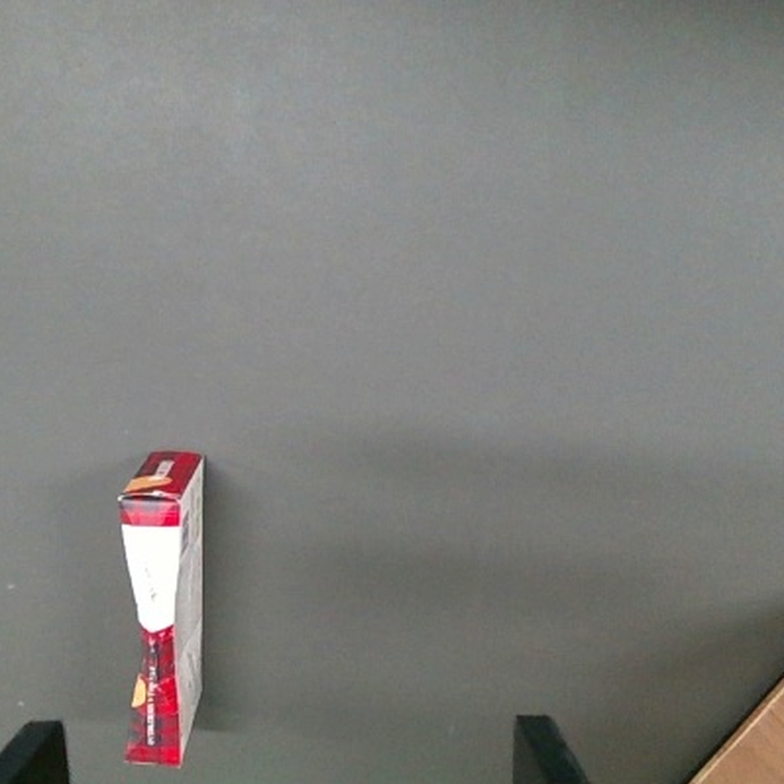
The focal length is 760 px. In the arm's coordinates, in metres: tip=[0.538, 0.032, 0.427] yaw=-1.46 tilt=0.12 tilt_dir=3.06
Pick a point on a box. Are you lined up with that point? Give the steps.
Box: pixel (160, 505)
Spot straight below the gripper: (334, 393)
Error right in the picture ≈ -0.111 m
Error up in the picture ≈ -0.056 m
Picture right, in the arm's axes = (cos(yaw), sin(yaw)) = (cos(-1.46), sin(-1.46)) = (0.111, -0.994)
Picture up, in the arm's axes = (-sin(yaw), cos(yaw)) = (0.994, 0.111)
Move = error right * picture right + error up * picture up = -0.111 * (0.111, -0.994) + (-0.056) * (0.994, 0.111) = (-0.068, 0.104) m
New position = tip + move = (0.538, 0.032) + (-0.068, 0.104) = (0.470, 0.136) m
Length of the move = sqrt((-0.068)^2 + 0.104^2) = 0.124 m
Lined up (within 0.02 m)? 0.124 >= 0.02, so no
